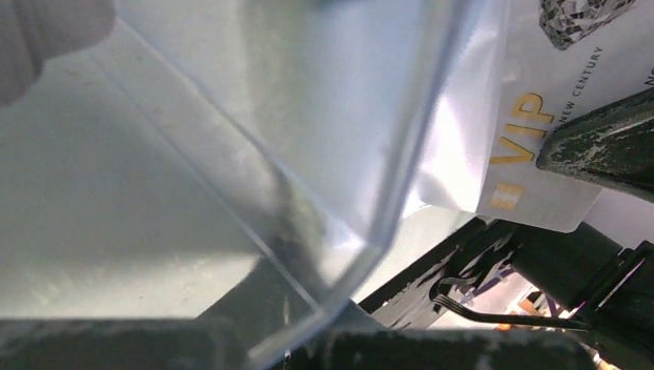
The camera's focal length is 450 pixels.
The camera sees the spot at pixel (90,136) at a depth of 3.2 in.
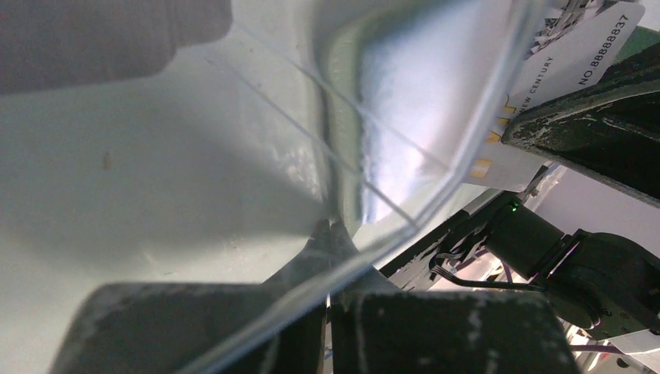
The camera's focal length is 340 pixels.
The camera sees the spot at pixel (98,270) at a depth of 3.5 in.
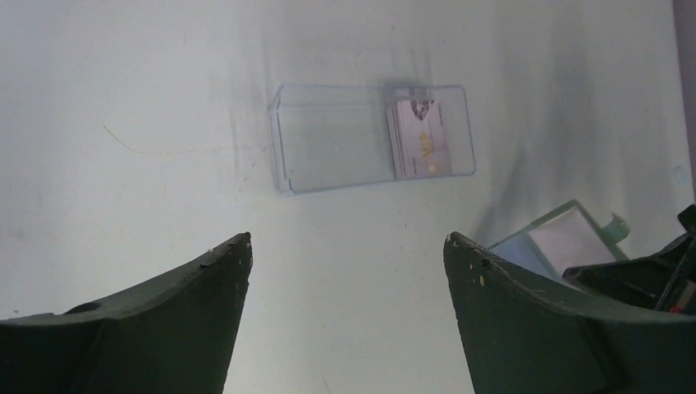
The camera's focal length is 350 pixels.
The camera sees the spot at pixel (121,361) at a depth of 2.6 in.
